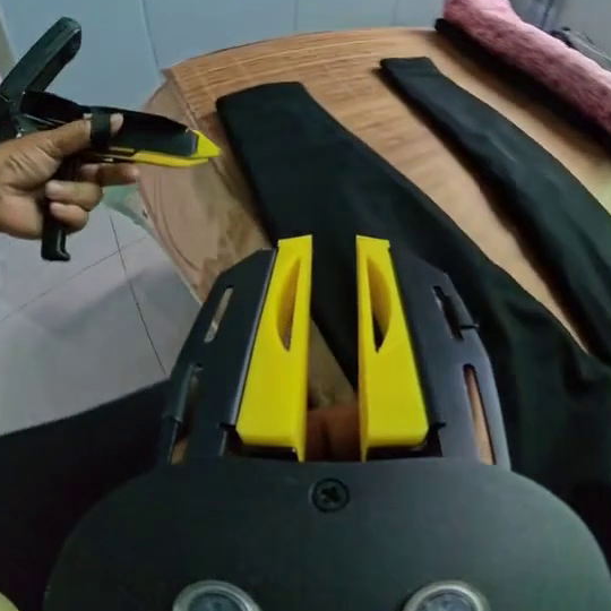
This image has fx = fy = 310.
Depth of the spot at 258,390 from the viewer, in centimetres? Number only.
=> 7.3
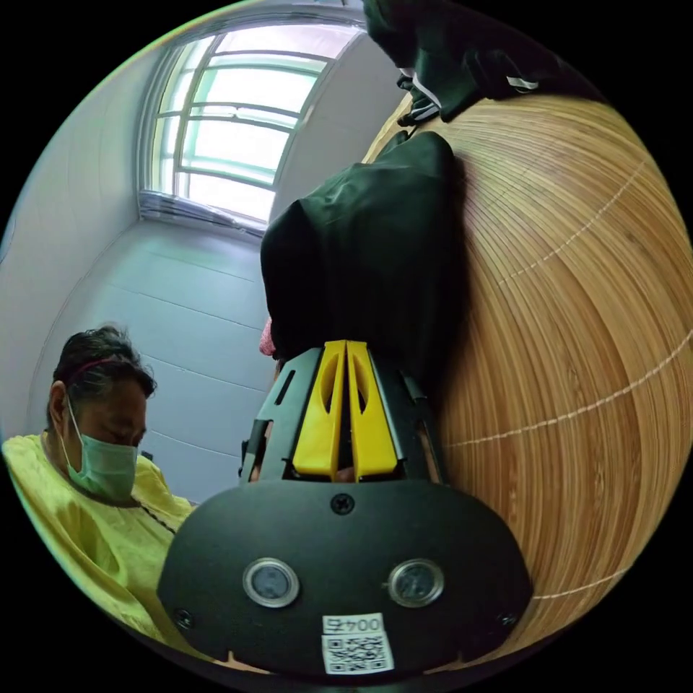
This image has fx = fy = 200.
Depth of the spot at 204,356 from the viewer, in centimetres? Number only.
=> 141.9
